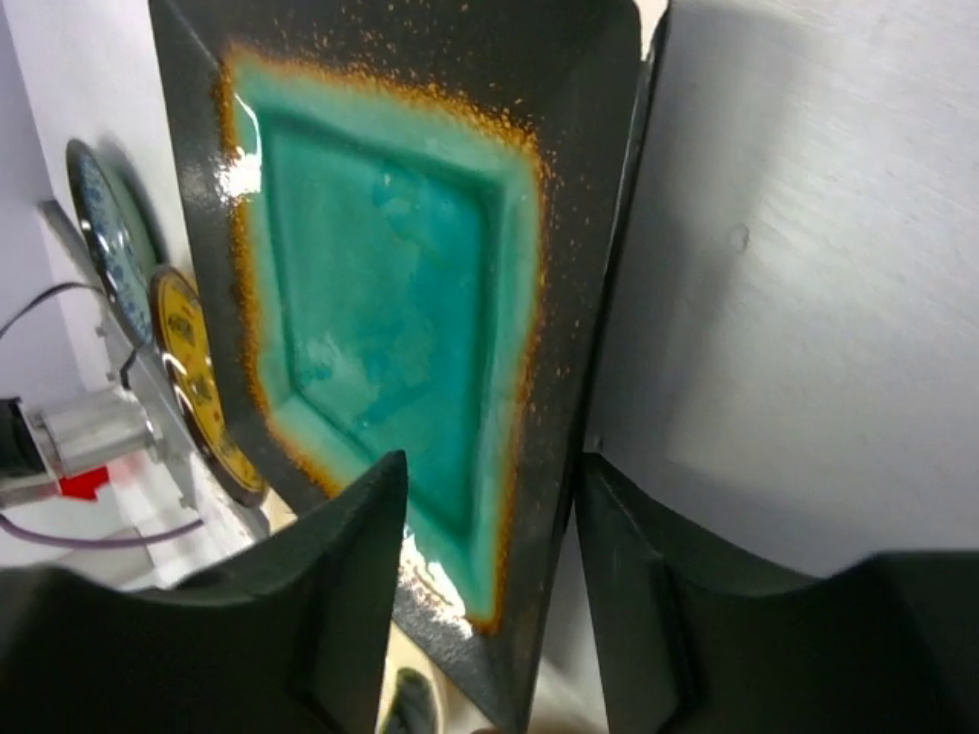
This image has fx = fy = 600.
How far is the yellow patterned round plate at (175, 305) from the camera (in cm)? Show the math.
True span ≈ 15.4 cm
Edges: (158, 267), (244, 505)
Apparent span = √((244 − 158)² + (505 − 267)²) = 253 px
Distance = focal length × true span / apparent span = 600 × 15.4 / 253 = 36.5 cm
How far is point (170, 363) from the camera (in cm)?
39.9
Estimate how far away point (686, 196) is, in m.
0.116
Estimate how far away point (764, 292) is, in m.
0.111
